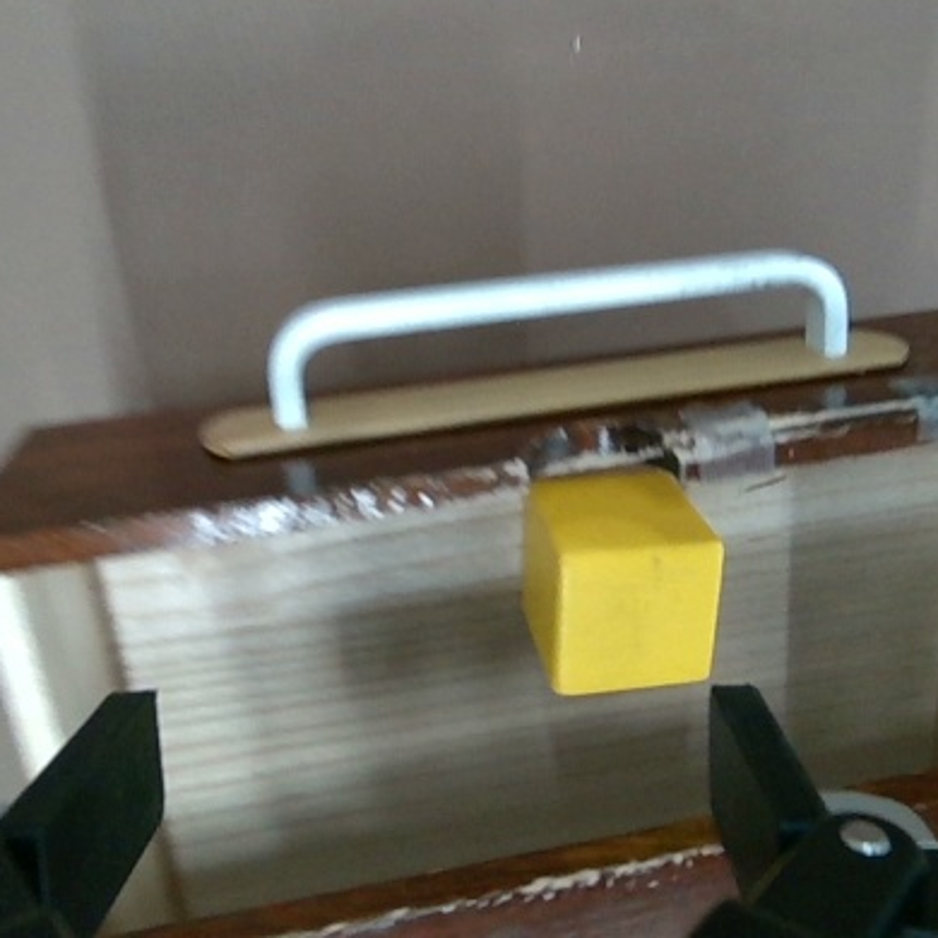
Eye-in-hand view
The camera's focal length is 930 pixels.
Pointing the TCP at the white handle at <515, 299> means moving it in the image up.
From the lens, the white handle at <515, 299> is about twenty-five centimetres away.
Aligning the TCP with the white handle at <515, 299> requires a shift to the right.
Relative to the jaws, the side-to-side position of the yellow block at <621, 554> is five centimetres to the right.
